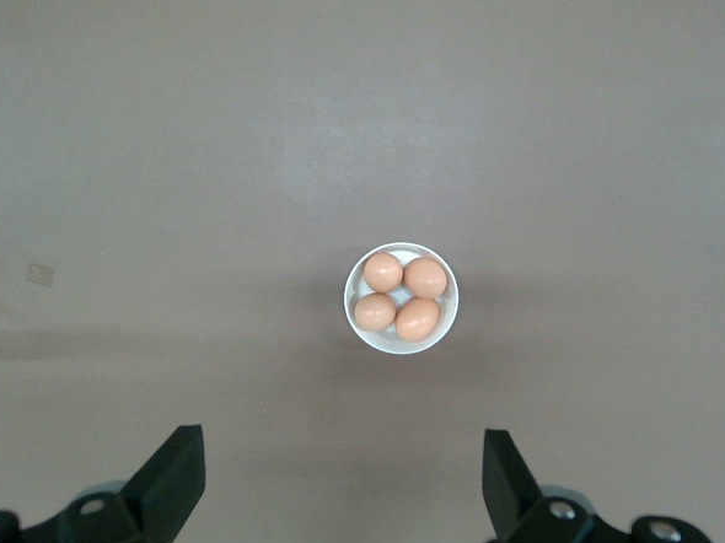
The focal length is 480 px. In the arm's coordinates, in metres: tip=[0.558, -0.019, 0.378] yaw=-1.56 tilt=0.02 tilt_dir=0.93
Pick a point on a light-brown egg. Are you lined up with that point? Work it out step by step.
Light-brown egg: at (374, 310)
Where the gripper would land: (370, 289)
Gap right in the picture ≈ 0.004 m
Gap up in the picture ≈ -0.020 m
Picture right, in the arm's axes = (cos(yaw), sin(yaw)) = (cos(-1.56), sin(-1.56)) = (0.011, -1.000)
Picture up, in the arm's axes = (-sin(yaw), cos(yaw)) = (1.000, 0.011)
Move = gap right × picture right + gap up × picture up = 0.004 × (0.011, -1.000) + (-0.020) × (1.000, 0.011) = (-0.020, -0.004) m
Target = tip + move = (0.558, -0.019) + (-0.020, -0.004) = (0.538, -0.023) m
Length of the move = √((-0.020)² + (-0.004)²) = 0.02040 m
Lined up (within 0.02 m)? 0.02040 ≥ 0.02, so no
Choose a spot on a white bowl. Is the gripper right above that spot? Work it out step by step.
White bowl: at (385, 340)
Where the gripper would land: (370, 289)
Gap right in the picture ≈ 0.014 m
Gap up in the picture ≈ -0.056 m
Picture right, in the arm's axes = (cos(yaw), sin(yaw)) = (cos(-1.56), sin(-1.56)) = (0.011, -1.000)
Picture up, in the arm's axes = (-sin(yaw), cos(yaw)) = (1.000, 0.011)
Move = gap right × picture right + gap up × picture up = 0.014 × (0.011, -1.000) + (-0.056) × (1.000, 0.011) = (-0.056, -0.015) m
Target = tip + move = (0.558, -0.019) + (-0.056, -0.015) = (0.502, -0.034) m
Length of the move = √((-0.056)² + (-0.015)²) = 0.058 m
Lined up (within 0.02 m)? 0.058 ≥ 0.02, so no
